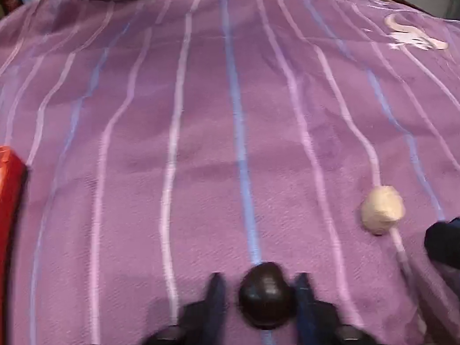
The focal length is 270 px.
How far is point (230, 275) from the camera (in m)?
0.13
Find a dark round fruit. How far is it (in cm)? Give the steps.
Pixel: (267, 301)
Edge pixels: (240, 313), (288, 283)
Span in pixels = √((288 - 240)² + (313 - 283)²) = 57 px
Real span ≈ 2.5 cm
Distance from the camera = focal length · real span / span in pixels = 270 · 2.5 / 57 = 11.8 cm
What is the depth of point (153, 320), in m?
0.12
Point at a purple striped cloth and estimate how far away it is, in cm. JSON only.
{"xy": [217, 134], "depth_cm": 16.6}
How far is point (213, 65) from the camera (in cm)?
20.7
